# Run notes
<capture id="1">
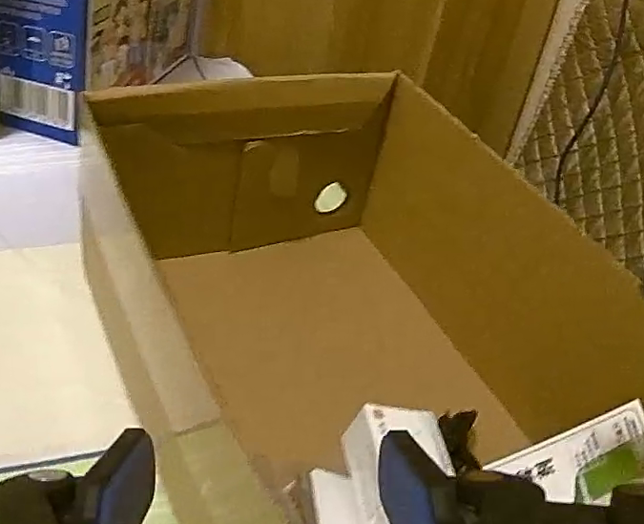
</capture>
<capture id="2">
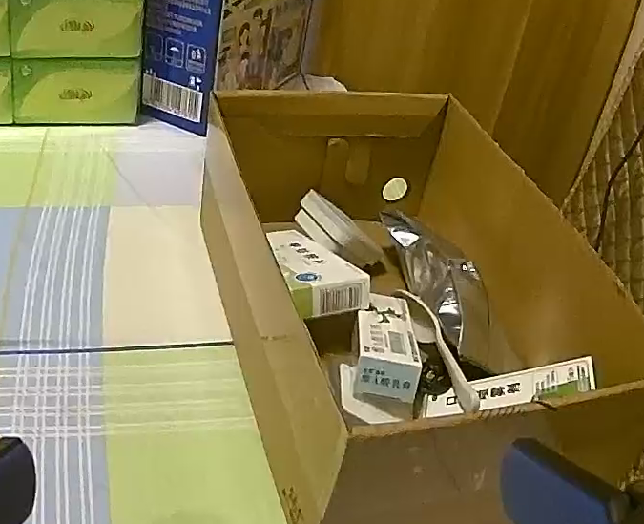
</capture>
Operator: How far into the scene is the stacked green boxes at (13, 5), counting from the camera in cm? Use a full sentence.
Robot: The stacked green boxes at (13, 5) lies at roughly 60.7 cm from the camera.
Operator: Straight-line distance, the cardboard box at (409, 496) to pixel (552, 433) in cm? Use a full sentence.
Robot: The distance of the cardboard box at (409, 496) from pixel (552, 433) is about 8.2 cm.
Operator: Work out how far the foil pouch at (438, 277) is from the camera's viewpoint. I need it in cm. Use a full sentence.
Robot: The estimated depth of the foil pouch at (438, 277) from the camera is 54.2 cm.
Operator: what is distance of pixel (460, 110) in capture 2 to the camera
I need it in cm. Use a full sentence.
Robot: The z-distance from the camera to pixel (460, 110) in capture 2 is 59.0 cm.
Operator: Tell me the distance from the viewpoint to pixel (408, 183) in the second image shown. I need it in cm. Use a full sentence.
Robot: Pixel (408, 183) in the second image shown appears at a camera distance of 65.4 cm.
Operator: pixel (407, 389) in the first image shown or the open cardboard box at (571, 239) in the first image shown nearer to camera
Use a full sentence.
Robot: The nearer to the camera, of pixel (407, 389) in the first image shown and the open cardboard box at (571, 239) in the first image shown, is the open cardboard box at (571, 239) in the first image shown.
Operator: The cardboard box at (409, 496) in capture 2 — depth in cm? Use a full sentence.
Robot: The camera is separated from the cardboard box at (409, 496) in capture 2 by 34.6 cm.
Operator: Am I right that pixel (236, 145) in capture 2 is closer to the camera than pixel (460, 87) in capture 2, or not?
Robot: yes
